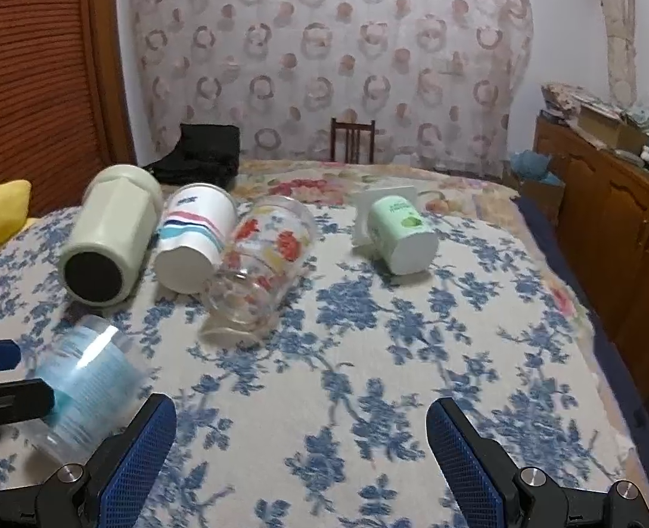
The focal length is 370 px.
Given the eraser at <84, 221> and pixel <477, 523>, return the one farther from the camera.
This image doesn't seem to have an eraser in it.
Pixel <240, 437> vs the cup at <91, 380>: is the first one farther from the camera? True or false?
True
